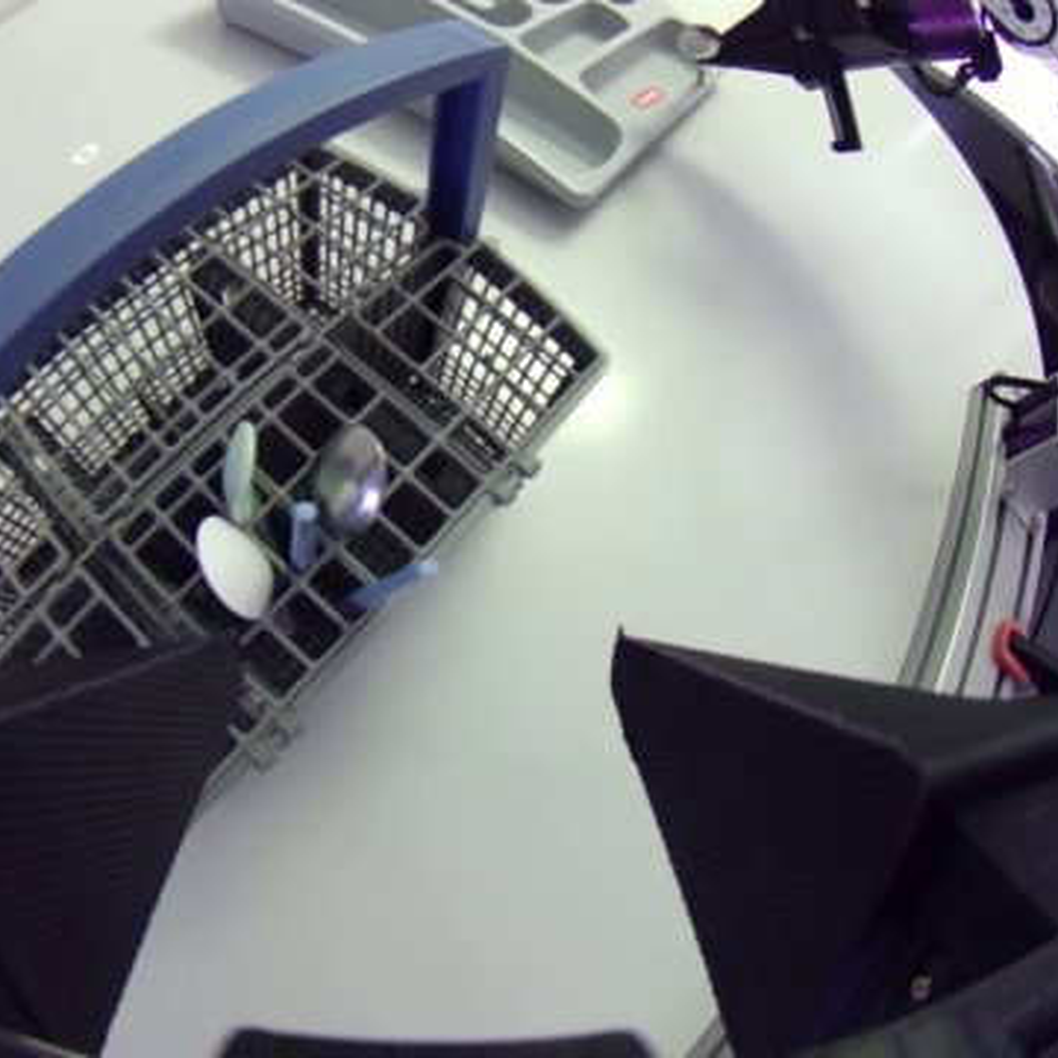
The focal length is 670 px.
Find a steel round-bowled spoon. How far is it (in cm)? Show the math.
Location: (354, 468)
Edges: (351, 427), (351, 533)
Span in the image = 533 - 427 = 106 px
Physical span ≈ 2.8 cm
Distance from the camera = focal length · physical span / span in the image = 670 · 2.8 / 106 = 17.7 cm
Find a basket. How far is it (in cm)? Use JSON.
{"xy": [392, 327], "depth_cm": 21.2}
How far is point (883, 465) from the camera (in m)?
0.36
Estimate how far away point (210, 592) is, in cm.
17.6
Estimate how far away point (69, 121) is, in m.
0.37
